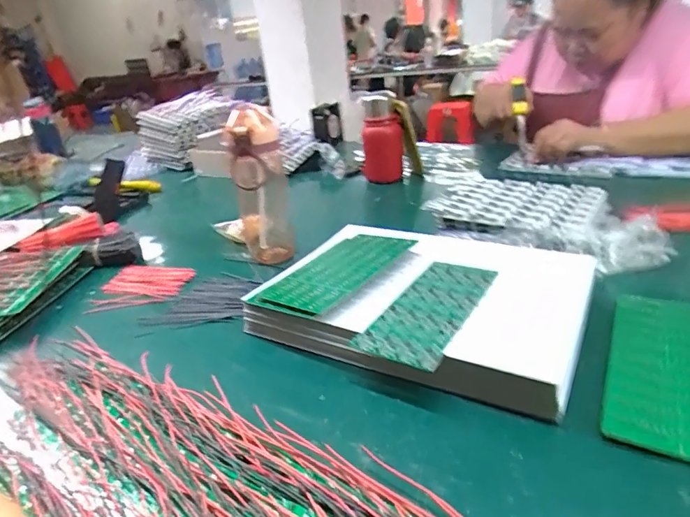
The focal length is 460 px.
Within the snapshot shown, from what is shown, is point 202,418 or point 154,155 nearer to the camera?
point 202,418

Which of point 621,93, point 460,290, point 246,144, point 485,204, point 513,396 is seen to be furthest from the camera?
point 621,93

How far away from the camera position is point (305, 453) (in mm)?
339

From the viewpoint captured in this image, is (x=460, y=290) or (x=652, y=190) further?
(x=652, y=190)

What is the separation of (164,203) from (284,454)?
107.0 centimetres

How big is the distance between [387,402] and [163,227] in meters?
1.058

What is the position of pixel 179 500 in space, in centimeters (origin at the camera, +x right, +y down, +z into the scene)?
(-11.6, 17.0, 32.0)

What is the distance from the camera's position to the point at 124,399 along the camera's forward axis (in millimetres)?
414

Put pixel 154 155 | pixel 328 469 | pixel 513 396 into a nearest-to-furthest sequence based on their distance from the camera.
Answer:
pixel 328 469
pixel 513 396
pixel 154 155

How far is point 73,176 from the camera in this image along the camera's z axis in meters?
1.103

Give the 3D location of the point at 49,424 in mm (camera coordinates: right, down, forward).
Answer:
(-258, 145, 397)

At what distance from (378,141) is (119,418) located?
74.6 cm

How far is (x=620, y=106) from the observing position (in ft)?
3.395

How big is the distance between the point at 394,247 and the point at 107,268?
450 mm

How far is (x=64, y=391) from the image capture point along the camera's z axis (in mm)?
428

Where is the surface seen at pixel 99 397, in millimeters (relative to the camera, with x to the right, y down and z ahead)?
(-227, 129, 422)

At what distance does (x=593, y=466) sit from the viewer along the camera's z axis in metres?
0.316

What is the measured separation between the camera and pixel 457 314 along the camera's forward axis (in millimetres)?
436

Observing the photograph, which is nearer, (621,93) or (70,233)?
(70,233)

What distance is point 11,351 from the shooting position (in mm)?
511

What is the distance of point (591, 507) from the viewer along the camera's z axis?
0.291 metres

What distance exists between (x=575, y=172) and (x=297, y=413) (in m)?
0.727
